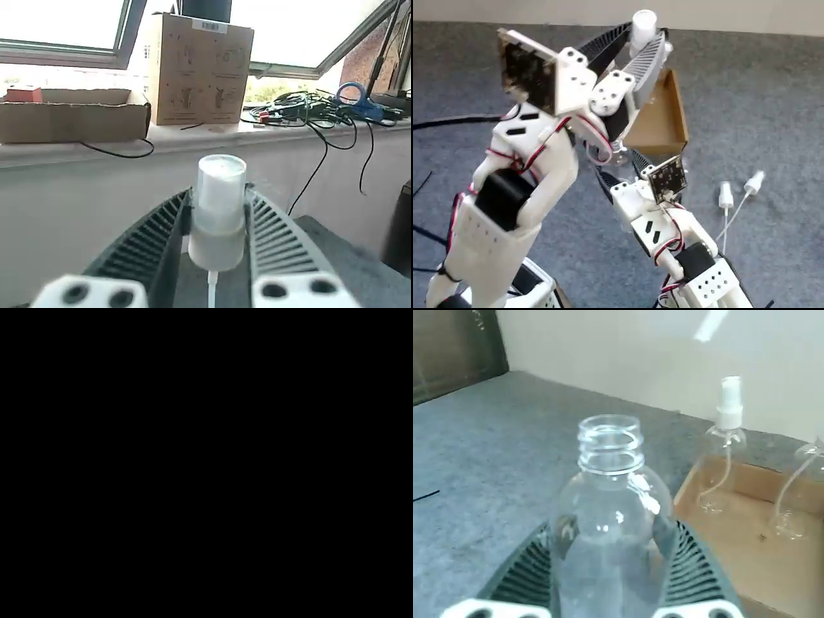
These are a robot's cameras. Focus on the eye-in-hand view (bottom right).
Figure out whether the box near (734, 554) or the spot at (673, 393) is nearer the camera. The box near (734, 554).
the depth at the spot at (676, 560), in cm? Around 9.8 cm.
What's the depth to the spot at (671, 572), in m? Around 0.096 m.
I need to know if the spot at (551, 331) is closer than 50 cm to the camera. No.
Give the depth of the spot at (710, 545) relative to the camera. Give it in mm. Around 281 mm.
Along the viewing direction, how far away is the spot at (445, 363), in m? Around 0.648 m.
